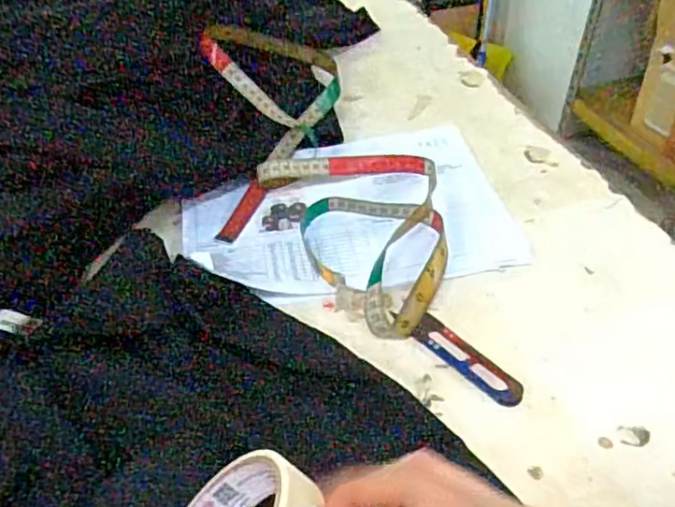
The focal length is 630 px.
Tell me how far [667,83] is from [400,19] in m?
0.914

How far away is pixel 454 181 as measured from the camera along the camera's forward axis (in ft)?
2.006

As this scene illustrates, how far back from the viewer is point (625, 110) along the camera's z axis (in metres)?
1.598

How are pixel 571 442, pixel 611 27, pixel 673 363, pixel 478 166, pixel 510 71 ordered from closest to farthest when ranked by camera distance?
1. pixel 571 442
2. pixel 673 363
3. pixel 478 166
4. pixel 611 27
5. pixel 510 71

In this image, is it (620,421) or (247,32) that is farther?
(247,32)

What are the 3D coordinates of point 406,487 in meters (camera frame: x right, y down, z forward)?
(0.025, 0.086, 0.231)

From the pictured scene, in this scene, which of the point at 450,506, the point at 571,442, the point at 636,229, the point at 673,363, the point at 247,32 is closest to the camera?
the point at 450,506

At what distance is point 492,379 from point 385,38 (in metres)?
0.530

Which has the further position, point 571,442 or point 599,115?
point 599,115

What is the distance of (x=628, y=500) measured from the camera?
1.248 ft

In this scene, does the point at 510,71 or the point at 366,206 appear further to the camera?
the point at 510,71

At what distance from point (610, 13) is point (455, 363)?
56.37 inches

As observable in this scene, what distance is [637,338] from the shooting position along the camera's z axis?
1.533 ft

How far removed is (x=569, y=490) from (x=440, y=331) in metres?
0.141

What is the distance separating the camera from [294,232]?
564mm

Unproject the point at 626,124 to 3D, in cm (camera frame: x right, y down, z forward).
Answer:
(74.0, -32.9, 160.5)

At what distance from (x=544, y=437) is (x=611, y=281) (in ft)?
0.533

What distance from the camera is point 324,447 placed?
1.363ft

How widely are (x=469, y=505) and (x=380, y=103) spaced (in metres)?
0.552

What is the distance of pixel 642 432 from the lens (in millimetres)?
410

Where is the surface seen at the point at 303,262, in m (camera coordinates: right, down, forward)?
(-0.029, 0.008, 0.535)

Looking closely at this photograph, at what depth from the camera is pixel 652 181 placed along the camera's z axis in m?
1.587

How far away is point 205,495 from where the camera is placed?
0.307 m
